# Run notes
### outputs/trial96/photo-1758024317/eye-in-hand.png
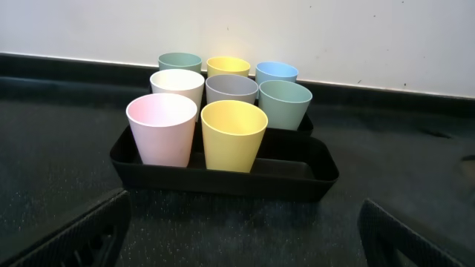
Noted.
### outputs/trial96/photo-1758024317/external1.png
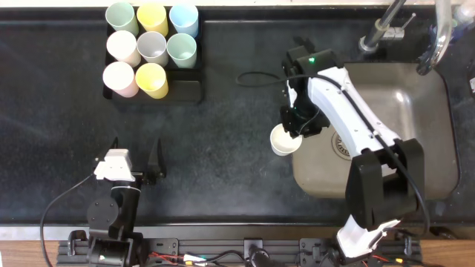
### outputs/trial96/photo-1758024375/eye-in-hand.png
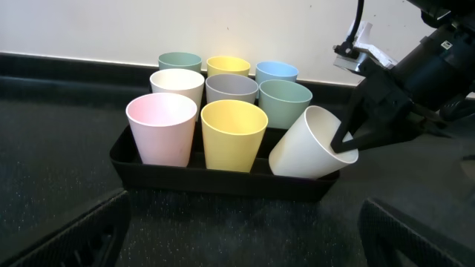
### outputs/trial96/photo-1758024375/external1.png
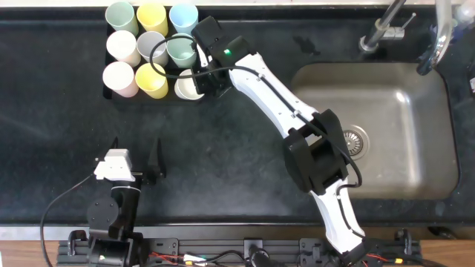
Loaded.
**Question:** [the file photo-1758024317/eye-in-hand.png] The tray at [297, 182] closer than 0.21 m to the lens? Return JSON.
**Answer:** {"estimate": false}

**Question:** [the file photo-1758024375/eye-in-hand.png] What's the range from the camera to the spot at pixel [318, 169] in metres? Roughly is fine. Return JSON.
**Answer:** {"estimate_m": 0.25}

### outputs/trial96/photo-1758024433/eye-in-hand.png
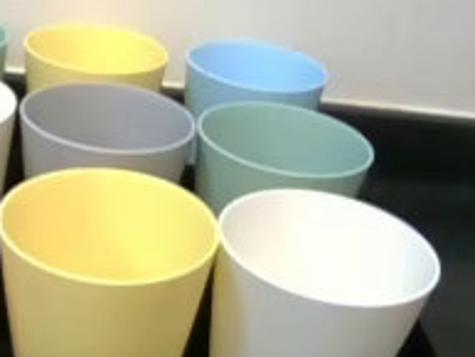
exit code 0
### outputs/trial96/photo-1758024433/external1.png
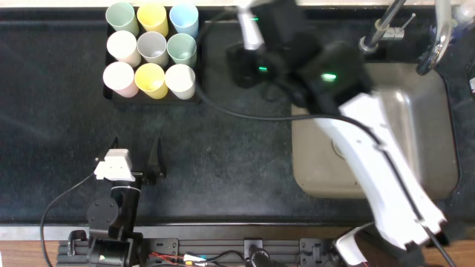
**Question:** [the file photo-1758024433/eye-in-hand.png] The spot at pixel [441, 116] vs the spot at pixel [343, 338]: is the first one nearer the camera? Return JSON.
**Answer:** {"estimate": false}

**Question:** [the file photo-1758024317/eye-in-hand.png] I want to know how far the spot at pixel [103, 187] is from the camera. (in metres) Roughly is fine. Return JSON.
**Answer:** {"estimate_m": 0.28}

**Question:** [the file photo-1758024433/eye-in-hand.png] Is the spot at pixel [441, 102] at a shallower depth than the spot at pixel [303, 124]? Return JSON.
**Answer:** {"estimate": false}

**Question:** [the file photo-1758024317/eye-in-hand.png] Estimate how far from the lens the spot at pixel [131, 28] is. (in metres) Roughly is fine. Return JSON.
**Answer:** {"estimate_m": 0.45}

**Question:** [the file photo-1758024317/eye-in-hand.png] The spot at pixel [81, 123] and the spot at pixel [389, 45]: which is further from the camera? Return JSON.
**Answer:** {"estimate": "spot at pixel [389, 45]"}

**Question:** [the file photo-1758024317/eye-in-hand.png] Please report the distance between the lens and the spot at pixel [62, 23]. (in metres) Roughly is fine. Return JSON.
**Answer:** {"estimate_m": 0.44}

